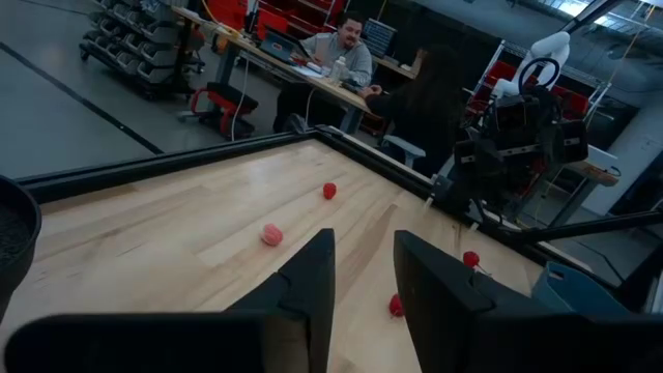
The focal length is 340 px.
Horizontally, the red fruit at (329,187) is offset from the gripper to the left.
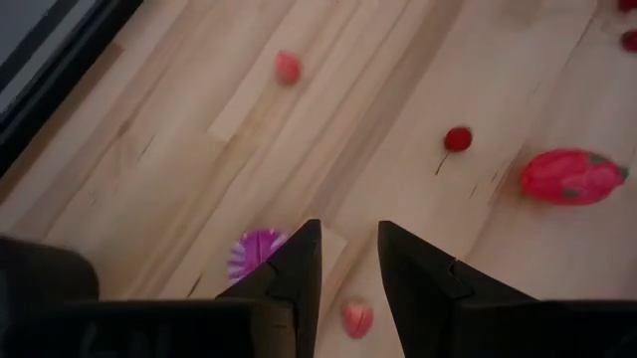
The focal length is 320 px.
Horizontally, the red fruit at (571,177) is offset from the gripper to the right.
